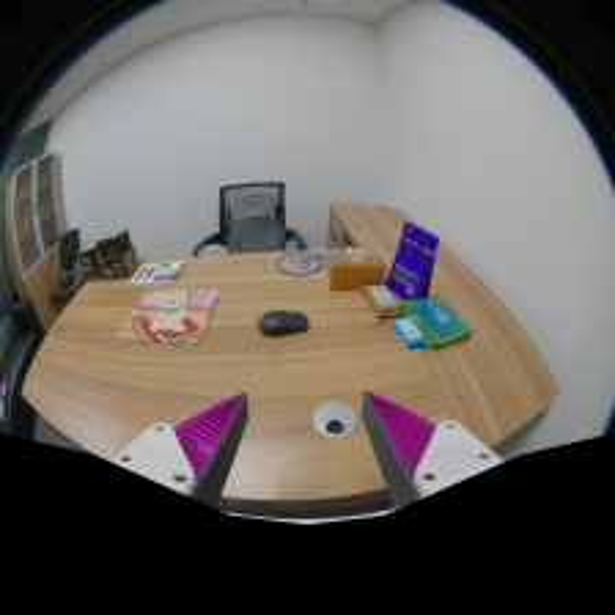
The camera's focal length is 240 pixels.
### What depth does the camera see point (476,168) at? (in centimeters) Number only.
67.7

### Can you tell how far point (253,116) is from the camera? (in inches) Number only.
51.5

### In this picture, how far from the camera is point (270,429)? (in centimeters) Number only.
33.9

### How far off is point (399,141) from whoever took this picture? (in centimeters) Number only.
124.1

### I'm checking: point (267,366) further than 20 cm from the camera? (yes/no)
yes

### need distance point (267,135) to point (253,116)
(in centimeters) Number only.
20.2

